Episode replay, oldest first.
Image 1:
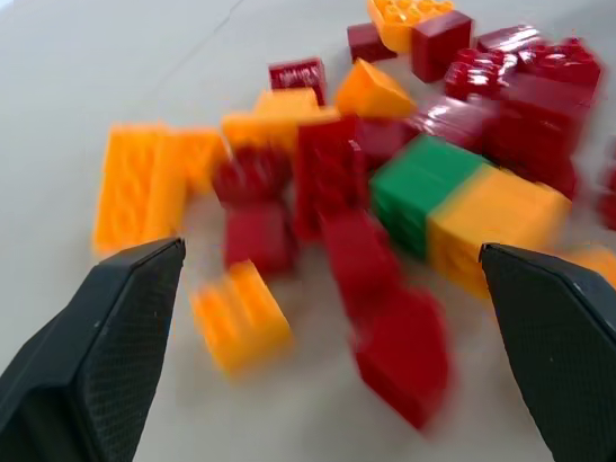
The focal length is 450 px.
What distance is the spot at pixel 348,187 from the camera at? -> 7.4in
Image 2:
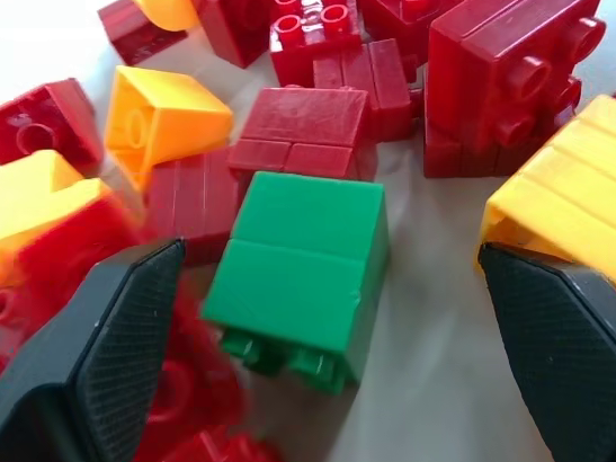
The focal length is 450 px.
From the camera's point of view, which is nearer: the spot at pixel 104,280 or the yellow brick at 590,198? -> The spot at pixel 104,280
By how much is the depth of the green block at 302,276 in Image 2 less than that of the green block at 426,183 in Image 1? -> 3.1in
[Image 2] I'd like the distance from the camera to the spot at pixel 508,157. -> 4.7in
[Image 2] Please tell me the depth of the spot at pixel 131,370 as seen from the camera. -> 2.7in
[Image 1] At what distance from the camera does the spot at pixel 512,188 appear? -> 6.2in
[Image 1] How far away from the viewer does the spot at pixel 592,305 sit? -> 2.7in
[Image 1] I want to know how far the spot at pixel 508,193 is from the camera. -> 6.2in
